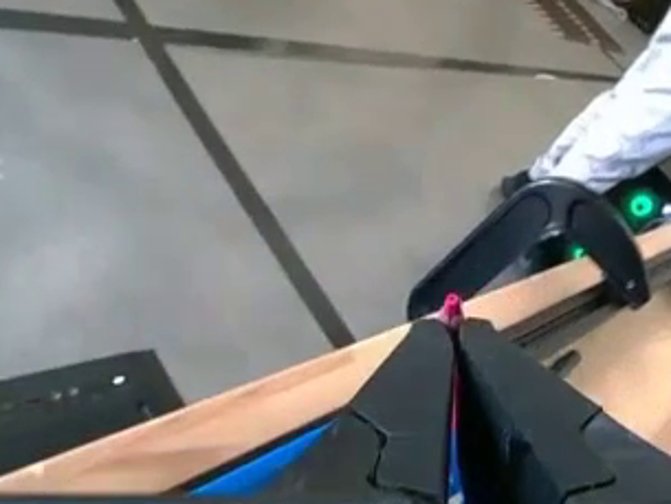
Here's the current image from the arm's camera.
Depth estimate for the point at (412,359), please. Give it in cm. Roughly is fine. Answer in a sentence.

From where the picture was taken, the point at (412,359) is about 9 centimetres away.

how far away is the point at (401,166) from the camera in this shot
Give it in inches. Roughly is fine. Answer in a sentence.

From where the picture was taken, the point at (401,166) is about 84 inches away.

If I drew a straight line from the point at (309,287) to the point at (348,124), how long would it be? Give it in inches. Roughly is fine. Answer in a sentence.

The estimated distance from the point at (348,124) to the point at (309,287) is 28 inches.

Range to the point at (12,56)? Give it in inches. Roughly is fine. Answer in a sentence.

The depth of the point at (12,56) is 62 inches.

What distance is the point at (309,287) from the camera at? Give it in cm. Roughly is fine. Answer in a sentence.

The point at (309,287) appears at a camera distance of 158 centimetres.

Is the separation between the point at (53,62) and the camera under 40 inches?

no

